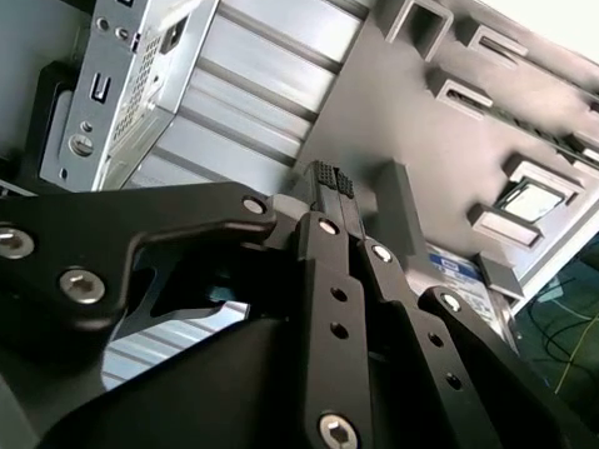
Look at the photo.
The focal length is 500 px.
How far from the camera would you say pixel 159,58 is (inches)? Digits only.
11.5

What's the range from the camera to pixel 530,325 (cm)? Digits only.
153.3

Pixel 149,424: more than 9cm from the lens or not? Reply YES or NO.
NO.

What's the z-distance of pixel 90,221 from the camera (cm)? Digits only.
8.4

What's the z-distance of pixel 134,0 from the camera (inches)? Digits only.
6.5

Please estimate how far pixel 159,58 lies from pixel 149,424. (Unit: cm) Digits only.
27.0

